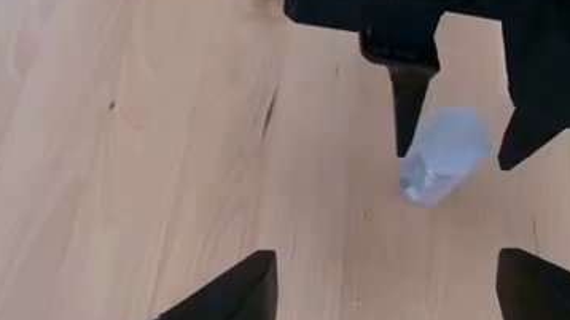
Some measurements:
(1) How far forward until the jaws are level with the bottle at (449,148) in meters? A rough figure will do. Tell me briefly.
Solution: Something like 0.15m.
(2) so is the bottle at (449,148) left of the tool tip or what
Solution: No.
